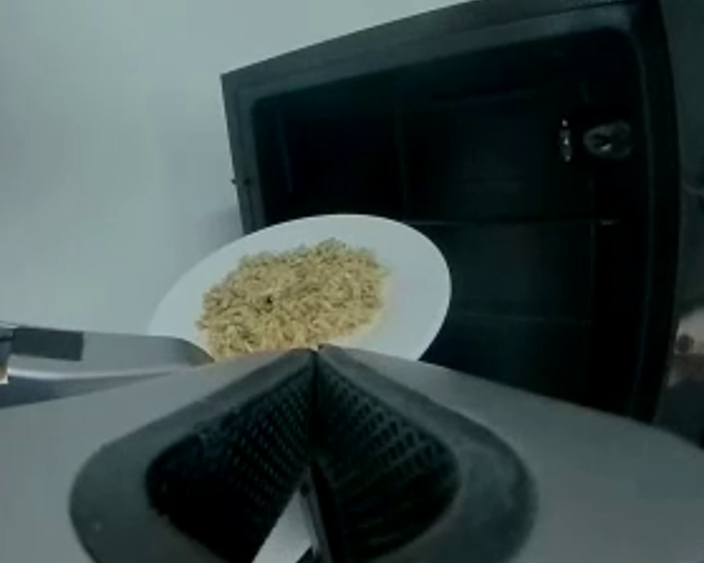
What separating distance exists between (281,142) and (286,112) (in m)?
0.033

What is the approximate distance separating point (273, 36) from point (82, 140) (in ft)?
1.375

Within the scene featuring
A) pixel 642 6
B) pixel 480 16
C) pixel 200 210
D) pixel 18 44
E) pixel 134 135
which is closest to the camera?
pixel 642 6

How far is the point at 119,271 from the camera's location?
1.525 ft

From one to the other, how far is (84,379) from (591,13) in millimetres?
310

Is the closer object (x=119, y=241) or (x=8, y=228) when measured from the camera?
(x=8, y=228)

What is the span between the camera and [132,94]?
0.418 m

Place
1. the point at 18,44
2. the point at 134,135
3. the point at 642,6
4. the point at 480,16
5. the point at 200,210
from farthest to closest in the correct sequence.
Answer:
the point at 200,210
the point at 134,135
the point at 18,44
the point at 480,16
the point at 642,6

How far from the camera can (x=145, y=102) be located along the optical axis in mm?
436

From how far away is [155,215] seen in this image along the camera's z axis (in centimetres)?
49.3

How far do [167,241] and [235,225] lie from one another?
0.129 m

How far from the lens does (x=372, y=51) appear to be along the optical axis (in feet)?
0.842

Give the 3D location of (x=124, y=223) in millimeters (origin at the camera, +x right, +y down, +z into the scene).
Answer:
(-301, -63, 457)

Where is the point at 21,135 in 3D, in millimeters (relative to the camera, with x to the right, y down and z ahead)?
(-373, -138, 316)

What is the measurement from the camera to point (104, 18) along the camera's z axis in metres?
0.351

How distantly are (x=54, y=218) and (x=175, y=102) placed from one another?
0.238 meters

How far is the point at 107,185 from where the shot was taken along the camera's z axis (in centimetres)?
42.4

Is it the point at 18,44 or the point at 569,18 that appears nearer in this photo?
the point at 569,18

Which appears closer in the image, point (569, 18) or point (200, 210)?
point (569, 18)

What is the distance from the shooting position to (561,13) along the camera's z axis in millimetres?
187

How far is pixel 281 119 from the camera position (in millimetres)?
363

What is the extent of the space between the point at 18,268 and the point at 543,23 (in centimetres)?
55.3

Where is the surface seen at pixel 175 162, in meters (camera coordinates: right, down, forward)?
(-0.259, -0.162, 0.501)
